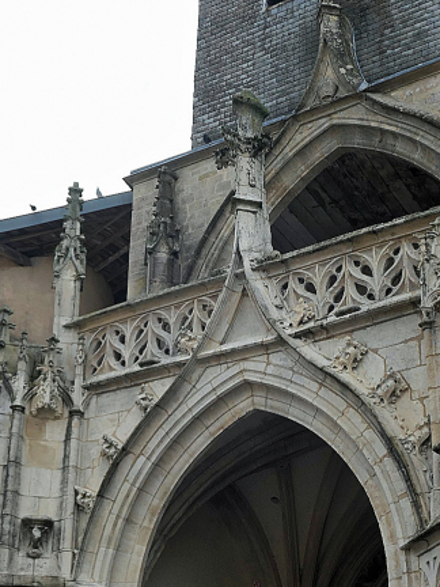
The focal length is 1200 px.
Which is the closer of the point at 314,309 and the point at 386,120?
the point at 314,309

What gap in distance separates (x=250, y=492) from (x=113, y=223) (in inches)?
164

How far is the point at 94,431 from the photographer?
10.9 meters

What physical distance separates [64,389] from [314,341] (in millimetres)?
2617

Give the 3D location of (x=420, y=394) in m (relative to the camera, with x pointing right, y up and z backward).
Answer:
(1.49, -0.75, -8.84)

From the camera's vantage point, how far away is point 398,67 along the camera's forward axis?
1438cm

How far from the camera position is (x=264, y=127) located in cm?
1439

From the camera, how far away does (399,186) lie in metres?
14.1

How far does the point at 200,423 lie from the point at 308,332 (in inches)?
53.7

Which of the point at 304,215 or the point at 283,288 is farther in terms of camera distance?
the point at 304,215

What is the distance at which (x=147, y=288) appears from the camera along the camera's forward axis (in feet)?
44.6

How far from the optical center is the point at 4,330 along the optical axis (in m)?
11.4

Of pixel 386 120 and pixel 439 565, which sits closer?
pixel 439 565

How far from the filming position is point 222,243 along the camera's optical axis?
13786 mm

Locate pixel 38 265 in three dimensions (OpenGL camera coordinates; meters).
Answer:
(-2.34, 0.36, -15.52)

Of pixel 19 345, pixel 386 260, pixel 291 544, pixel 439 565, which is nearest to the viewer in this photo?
pixel 439 565

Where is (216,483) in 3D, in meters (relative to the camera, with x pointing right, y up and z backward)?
(-0.03, -1.91, -11.99)

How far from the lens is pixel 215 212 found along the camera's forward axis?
13920 mm

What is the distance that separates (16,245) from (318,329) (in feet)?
21.5

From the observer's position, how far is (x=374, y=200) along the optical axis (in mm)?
14469

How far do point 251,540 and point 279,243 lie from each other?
3651 mm

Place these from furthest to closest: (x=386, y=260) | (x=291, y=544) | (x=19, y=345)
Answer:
(x=291, y=544) > (x=19, y=345) > (x=386, y=260)

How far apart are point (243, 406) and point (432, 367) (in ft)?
6.60
